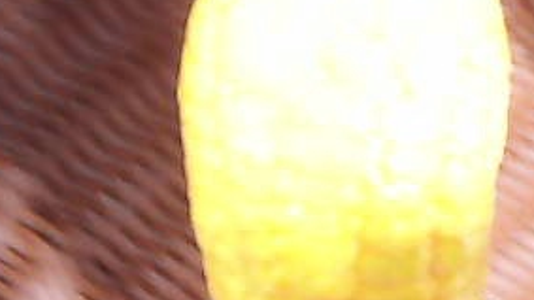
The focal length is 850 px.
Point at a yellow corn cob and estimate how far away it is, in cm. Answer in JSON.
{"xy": [346, 61], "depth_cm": 11.2}
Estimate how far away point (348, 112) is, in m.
0.11
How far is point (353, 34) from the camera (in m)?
0.11
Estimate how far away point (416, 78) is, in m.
0.11
